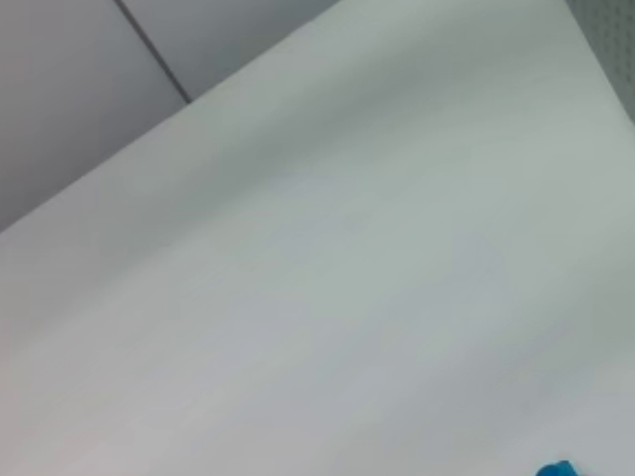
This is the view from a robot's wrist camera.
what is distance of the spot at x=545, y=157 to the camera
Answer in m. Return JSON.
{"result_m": 0.576}

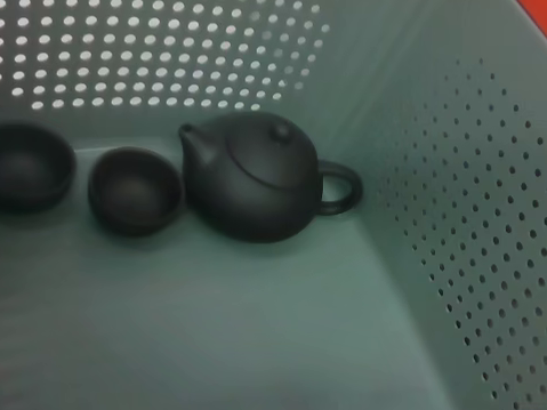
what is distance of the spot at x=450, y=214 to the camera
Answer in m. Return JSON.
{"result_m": 0.364}

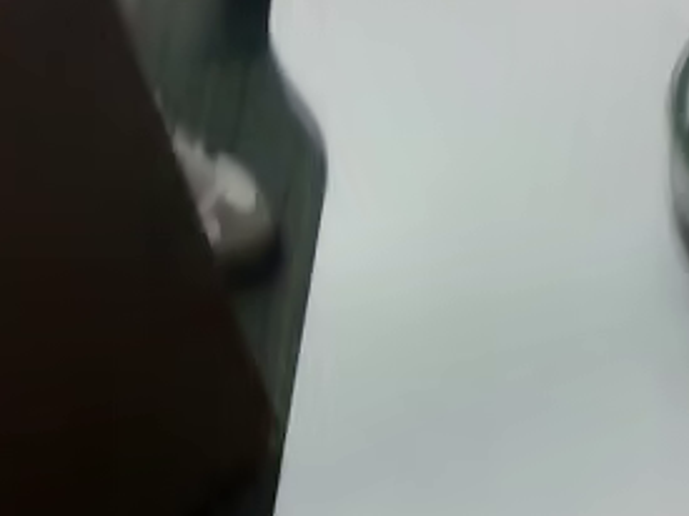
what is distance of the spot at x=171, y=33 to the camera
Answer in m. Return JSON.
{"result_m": 1.498}

